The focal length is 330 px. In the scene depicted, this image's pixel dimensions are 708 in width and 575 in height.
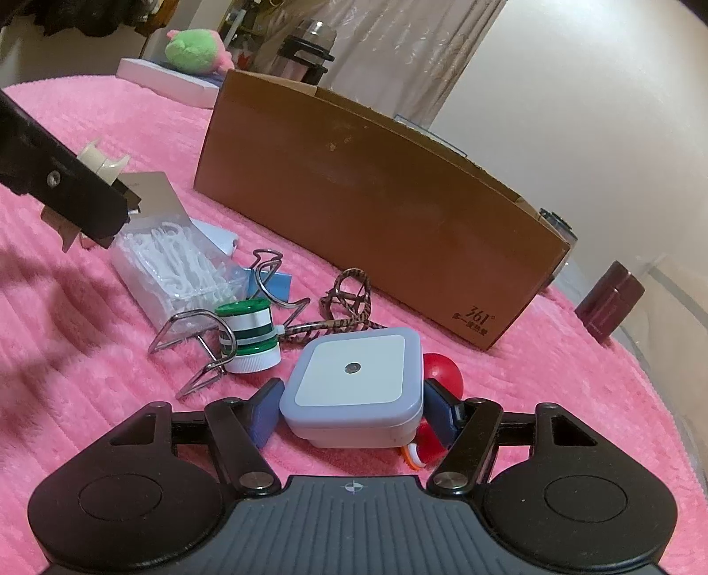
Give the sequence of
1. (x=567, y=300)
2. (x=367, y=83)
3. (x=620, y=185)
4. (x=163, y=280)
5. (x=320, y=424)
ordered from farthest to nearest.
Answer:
1. (x=367, y=83)
2. (x=620, y=185)
3. (x=567, y=300)
4. (x=163, y=280)
5. (x=320, y=424)

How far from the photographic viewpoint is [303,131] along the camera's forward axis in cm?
23.5

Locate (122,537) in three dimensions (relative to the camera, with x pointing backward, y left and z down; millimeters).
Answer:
(-33, 37, 37)

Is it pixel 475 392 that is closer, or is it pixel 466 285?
pixel 475 392

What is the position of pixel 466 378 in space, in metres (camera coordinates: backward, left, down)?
(-0.241, -0.087, 0.057)

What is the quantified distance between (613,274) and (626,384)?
0.834 ft

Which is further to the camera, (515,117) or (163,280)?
(515,117)

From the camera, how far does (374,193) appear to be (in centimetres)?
24.7

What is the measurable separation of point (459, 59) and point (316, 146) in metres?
1.952

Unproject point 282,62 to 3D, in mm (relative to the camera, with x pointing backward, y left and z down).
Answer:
(-565, 153, -529)

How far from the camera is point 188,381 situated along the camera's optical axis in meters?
0.134

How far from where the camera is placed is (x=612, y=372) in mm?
484

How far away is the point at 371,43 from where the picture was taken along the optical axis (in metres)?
1.615

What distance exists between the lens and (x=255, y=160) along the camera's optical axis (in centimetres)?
25.7

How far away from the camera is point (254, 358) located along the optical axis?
0.488ft

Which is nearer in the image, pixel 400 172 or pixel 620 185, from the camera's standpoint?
pixel 400 172

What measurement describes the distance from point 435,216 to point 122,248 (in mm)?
218

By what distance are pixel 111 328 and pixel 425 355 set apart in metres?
0.172

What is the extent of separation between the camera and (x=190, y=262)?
16.8 centimetres

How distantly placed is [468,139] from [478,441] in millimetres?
1381

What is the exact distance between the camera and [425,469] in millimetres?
161

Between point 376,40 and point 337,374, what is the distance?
2257mm

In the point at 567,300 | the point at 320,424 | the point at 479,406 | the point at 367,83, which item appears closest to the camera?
the point at 479,406
